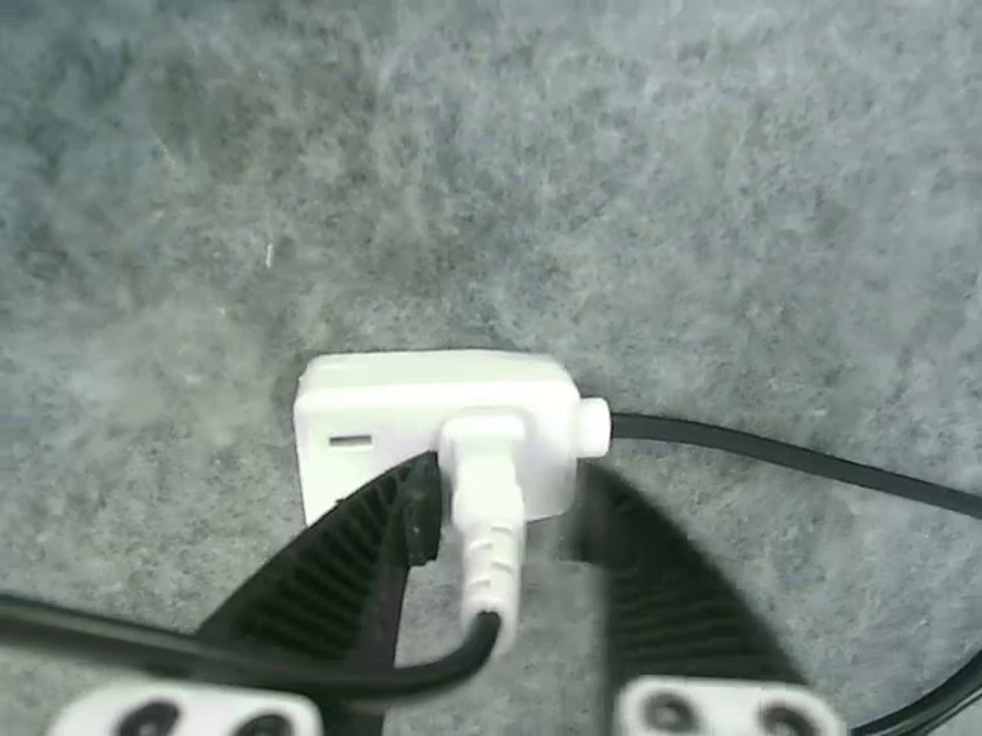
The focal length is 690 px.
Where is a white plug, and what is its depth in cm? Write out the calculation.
Location: (510, 425)
Edge pixels: (298, 393), (546, 516)
Apparent span = sqrt((546 - 298)**2 + (516 - 393)**2) = 277 px
Physical span ~ 5.0 cm
Distance from the camera = focal length * physical span / apparent span = 690 * 5.0 / 277 = 12.5 cm
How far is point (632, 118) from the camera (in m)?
0.11
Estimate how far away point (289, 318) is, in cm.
11.9
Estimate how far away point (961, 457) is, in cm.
14.6
